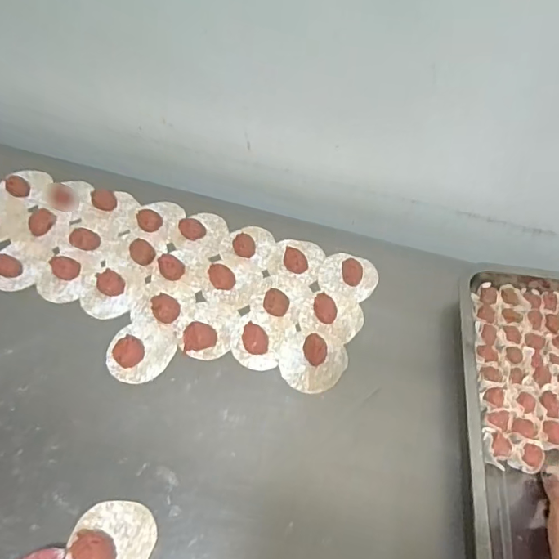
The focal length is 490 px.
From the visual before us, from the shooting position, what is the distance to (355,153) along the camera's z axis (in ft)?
2.328

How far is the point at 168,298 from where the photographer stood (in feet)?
2.164

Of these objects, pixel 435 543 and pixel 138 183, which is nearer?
pixel 435 543

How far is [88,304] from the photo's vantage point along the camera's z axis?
0.665m

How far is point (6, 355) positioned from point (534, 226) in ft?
2.355

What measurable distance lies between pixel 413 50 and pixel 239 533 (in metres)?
0.603

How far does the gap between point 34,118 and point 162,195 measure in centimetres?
28.1

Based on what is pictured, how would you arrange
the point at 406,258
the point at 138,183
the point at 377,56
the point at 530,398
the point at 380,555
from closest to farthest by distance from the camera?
the point at 380,555
the point at 530,398
the point at 377,56
the point at 406,258
the point at 138,183

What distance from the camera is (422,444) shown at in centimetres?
56.3

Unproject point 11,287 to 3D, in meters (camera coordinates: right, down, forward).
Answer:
(-0.356, 0.011, 0.680)

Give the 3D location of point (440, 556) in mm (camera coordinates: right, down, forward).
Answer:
(167, 287, 493)

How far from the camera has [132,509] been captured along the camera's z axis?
1.704ft

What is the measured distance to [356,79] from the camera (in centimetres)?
66.6

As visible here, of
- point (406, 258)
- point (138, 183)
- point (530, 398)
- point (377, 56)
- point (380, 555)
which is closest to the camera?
point (380, 555)

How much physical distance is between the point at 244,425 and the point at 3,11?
2.313 feet

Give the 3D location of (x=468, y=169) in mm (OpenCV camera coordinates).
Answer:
(259, -150, 664)

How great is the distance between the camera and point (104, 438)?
0.562 metres

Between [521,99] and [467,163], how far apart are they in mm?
102

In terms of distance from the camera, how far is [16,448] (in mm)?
557

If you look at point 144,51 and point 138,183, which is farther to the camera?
point 138,183

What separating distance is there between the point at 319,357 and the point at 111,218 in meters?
0.383

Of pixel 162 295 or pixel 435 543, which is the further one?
pixel 162 295

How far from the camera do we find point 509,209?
0.673m
